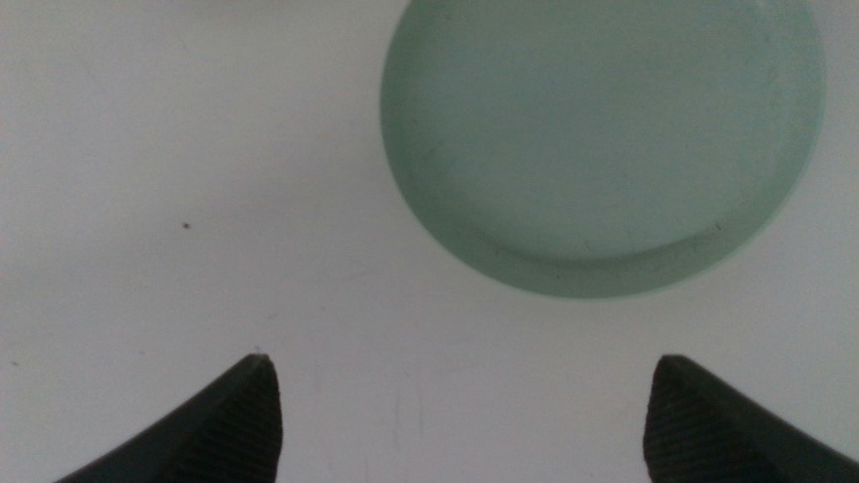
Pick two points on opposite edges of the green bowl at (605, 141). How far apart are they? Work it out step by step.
Real size ≈ 18.1 cm
Edges: (385, 149), (811, 149)
Apparent size = 811 − 385 = 426 px
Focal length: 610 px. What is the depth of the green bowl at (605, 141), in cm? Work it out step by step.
Depth = focal length × real size / apparent size = 610 × 18.1 / 426 = 25.9 cm
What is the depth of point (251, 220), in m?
0.298
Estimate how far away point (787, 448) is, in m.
0.082
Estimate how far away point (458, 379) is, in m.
0.272
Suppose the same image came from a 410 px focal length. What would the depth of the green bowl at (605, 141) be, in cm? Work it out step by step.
Depth = focal length × real size / apparent size = 410 × 18.1 / 426 = 17.4 cm
